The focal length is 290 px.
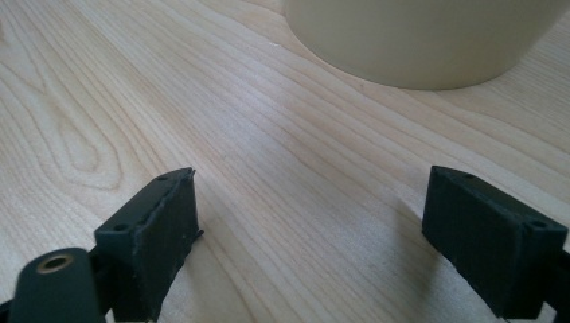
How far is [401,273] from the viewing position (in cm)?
9.3

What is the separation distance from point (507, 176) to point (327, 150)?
6.8cm

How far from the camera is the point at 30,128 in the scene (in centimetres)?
12.0

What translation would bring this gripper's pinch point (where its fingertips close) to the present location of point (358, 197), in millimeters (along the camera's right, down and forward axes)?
(18, 4, -7)

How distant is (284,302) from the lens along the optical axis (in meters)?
0.089

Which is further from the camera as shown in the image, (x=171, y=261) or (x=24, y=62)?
(x=24, y=62)

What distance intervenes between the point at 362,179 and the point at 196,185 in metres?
0.061

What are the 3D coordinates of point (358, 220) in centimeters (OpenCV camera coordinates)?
(2.6, 2.0, 10.1)

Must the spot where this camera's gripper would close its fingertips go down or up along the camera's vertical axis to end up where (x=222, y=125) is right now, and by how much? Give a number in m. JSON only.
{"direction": "up", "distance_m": 0.023}

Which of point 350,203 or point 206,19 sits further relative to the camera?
point 206,19

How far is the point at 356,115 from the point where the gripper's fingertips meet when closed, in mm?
37

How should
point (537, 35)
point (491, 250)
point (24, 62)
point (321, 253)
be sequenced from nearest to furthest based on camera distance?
1. point (491, 250)
2. point (321, 253)
3. point (537, 35)
4. point (24, 62)

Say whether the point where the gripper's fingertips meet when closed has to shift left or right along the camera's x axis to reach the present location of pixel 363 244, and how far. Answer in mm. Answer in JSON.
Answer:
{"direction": "right", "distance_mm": 18}

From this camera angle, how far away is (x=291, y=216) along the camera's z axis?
0.335 feet

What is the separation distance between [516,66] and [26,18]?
25.0 cm

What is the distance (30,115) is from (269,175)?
0.351ft

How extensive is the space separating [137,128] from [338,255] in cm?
9.3

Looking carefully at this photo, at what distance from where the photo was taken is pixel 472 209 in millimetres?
71

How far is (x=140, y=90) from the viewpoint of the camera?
130 mm

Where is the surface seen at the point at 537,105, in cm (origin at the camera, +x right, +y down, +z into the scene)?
(11.0, -2.5, 12.5)

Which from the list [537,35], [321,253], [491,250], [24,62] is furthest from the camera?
[24,62]

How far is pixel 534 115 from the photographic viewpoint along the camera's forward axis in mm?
123

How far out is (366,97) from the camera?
0.128 metres

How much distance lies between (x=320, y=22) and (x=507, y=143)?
91 mm

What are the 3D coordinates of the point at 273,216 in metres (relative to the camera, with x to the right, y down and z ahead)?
(-0.004, 0.019, 0.102)

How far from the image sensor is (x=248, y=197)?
106 millimetres

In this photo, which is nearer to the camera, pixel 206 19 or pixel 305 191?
pixel 305 191
